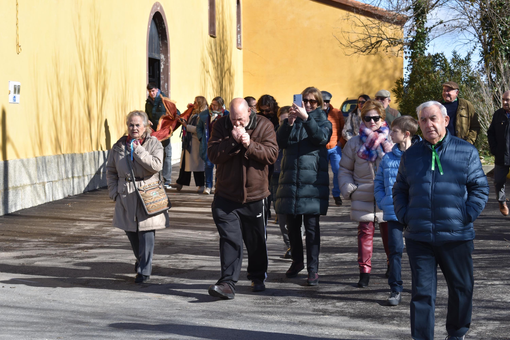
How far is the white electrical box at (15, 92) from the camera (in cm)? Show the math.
Endpoints: (14, 81), (14, 103)
Physical size ≈ 35.2 cm
Size in the image = 103 - 81 = 22 px
Focal length ≈ 650 px
Distance = focal length · physical size / size in the image = 650 · 35.2 / 22 = 1040.0 cm
